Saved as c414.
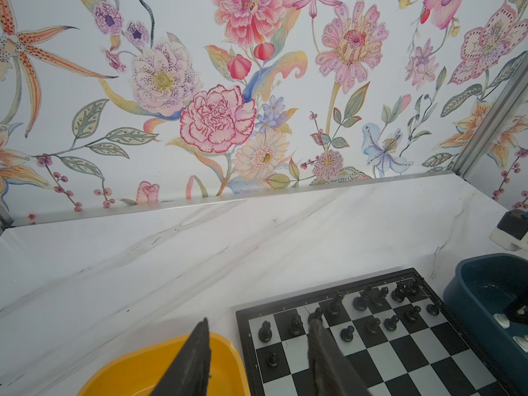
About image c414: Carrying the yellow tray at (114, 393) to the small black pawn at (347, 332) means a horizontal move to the right in the frame.
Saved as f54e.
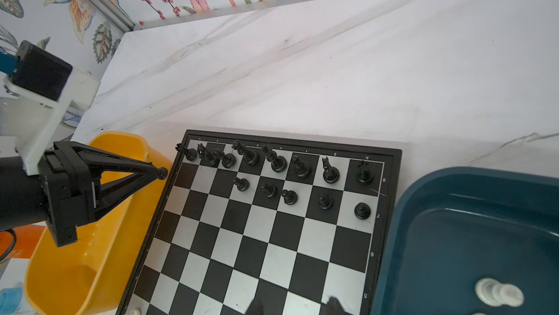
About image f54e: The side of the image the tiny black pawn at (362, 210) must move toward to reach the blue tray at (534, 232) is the right.
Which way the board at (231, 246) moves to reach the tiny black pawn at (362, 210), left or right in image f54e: right.
